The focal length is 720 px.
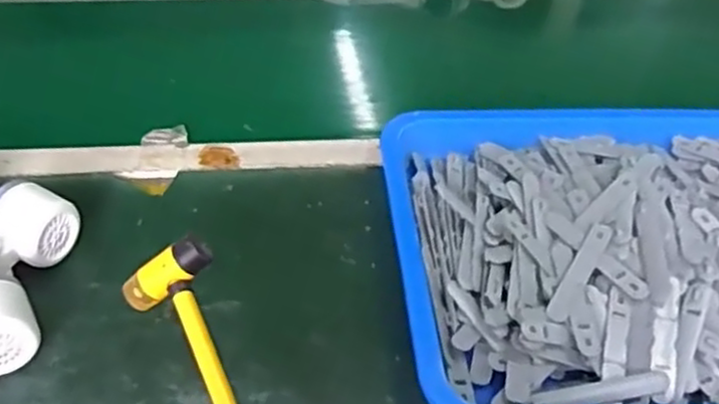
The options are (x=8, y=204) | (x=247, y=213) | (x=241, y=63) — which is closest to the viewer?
(x=8, y=204)

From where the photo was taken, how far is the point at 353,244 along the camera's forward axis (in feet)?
2.001

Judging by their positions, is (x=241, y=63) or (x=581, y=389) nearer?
(x=581, y=389)

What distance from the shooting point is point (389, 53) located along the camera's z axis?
66.93 inches

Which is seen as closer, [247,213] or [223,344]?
[223,344]

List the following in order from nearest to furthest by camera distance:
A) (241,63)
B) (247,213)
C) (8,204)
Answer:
1. (8,204)
2. (247,213)
3. (241,63)

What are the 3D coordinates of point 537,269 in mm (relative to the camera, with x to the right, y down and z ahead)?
(130, 52, 559)

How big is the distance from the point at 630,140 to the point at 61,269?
0.529 metres

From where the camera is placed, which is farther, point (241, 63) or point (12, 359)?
point (241, 63)

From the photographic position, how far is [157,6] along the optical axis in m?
1.251

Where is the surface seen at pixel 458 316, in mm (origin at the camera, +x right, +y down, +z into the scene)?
(70, 84, 535)

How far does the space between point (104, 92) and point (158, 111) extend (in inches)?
4.91

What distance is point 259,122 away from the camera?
5.009 ft

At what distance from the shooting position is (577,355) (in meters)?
0.520

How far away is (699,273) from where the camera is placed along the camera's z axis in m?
0.552

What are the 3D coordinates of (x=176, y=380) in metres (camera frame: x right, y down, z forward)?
(-0.133, 0.128, 0.495)

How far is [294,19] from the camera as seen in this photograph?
1.455 m

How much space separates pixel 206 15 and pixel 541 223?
926 mm

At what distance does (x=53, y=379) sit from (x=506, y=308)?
32.9 centimetres

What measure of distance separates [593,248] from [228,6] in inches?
38.44

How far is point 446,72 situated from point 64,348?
1.368 meters

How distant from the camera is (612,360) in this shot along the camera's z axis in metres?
0.512

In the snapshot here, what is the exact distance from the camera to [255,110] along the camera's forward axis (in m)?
1.509
